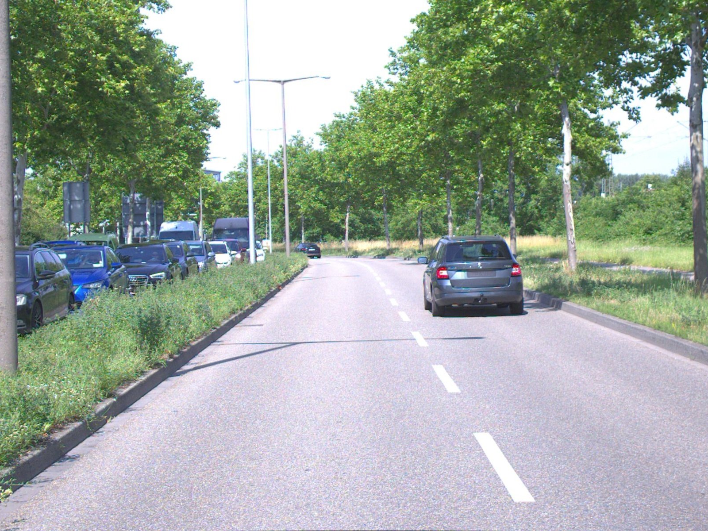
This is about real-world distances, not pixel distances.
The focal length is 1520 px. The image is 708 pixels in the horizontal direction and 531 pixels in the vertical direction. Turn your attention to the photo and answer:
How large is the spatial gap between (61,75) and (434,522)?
1690 inches

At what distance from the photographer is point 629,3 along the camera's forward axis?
29.7 meters

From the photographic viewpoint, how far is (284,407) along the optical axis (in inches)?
518

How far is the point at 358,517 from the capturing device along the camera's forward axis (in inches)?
320

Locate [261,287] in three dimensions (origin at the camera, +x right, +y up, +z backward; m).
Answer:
(-1.94, -0.46, -31.75)

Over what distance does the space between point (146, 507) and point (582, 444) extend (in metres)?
3.51

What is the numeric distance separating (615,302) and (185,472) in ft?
53.8

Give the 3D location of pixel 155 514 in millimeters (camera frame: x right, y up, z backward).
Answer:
(-1069, -1335, -8192)

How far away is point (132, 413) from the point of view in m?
13.0

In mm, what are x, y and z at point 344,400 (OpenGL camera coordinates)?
(-85, -1198, -13572)

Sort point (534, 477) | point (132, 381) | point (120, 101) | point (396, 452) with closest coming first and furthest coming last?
point (534, 477)
point (396, 452)
point (132, 381)
point (120, 101)

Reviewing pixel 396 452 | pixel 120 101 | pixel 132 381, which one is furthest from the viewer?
pixel 120 101

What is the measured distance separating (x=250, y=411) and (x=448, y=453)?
3.01 metres

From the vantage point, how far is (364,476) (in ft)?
30.9

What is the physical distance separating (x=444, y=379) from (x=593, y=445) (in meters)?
4.60

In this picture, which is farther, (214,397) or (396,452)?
(214,397)

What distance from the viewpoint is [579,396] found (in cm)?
1356

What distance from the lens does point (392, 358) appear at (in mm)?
18001

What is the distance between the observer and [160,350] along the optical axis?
52.9 ft

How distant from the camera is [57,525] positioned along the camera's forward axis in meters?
7.92

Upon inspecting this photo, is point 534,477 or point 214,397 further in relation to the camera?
point 214,397

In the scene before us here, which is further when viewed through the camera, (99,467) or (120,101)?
(120,101)

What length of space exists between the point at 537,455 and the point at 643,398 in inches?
138
